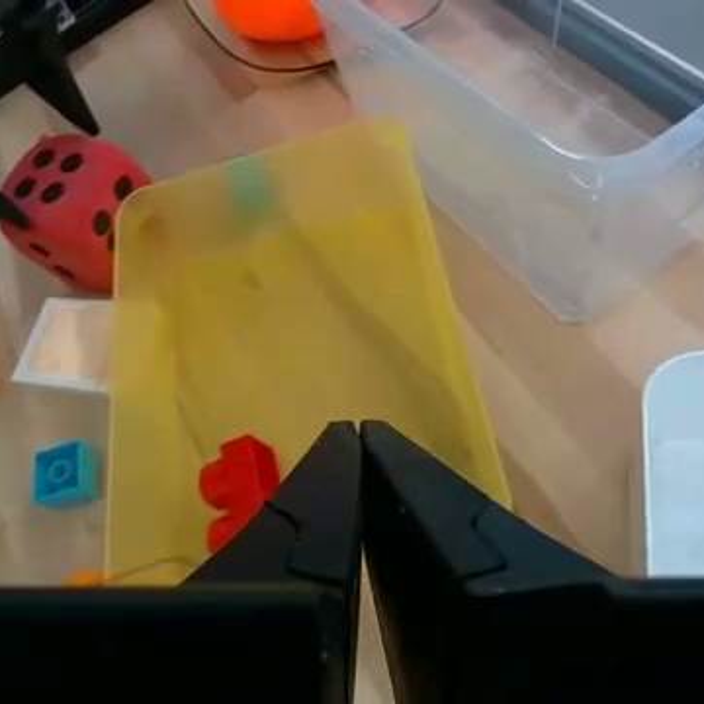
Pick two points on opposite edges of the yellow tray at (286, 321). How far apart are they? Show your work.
Physical size ≈ 20.4 cm
Edge pixels: (112, 388), (451, 310)
Size in the image = √((451 - 112)² + (388 - 310)²) = 348 px
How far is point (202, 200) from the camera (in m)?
0.415
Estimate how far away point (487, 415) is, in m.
0.350
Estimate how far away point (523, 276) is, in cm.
37.7
